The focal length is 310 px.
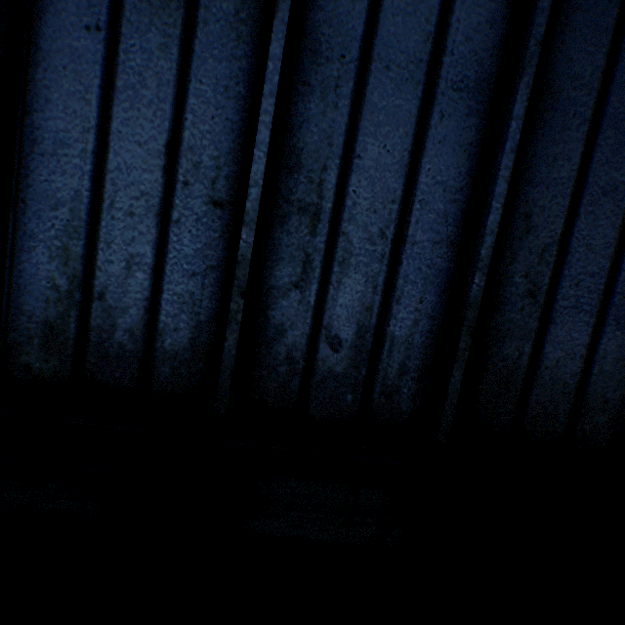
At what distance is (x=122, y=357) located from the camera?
1.94 metres

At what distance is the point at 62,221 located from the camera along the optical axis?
1.82m

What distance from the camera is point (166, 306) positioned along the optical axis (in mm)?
1920

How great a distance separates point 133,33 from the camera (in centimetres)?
173

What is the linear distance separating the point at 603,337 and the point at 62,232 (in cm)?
355

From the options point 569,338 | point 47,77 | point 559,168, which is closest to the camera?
point 47,77

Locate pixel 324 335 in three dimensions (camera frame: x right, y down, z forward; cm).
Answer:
(8, 15, 202)

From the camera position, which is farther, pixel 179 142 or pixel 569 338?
pixel 569 338

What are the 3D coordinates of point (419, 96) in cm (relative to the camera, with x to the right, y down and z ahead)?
(65, -131, 189)

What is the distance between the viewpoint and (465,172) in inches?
77.2

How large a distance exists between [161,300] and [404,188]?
1651mm

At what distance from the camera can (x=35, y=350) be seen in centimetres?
189

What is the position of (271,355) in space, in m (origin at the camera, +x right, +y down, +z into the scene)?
(-0.26, 0.28, 2.01)

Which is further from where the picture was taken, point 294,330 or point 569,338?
point 569,338

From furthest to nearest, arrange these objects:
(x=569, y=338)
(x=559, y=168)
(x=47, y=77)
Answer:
(x=569, y=338) → (x=559, y=168) → (x=47, y=77)

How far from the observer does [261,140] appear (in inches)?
68.4

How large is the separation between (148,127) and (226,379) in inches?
60.1

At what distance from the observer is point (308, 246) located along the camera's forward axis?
1.94 metres

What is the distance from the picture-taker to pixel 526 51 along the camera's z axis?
1.79 meters

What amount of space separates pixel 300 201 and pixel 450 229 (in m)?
0.97

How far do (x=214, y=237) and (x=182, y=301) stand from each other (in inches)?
17.2

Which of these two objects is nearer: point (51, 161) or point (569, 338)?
point (51, 161)

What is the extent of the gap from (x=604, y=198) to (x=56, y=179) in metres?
3.40
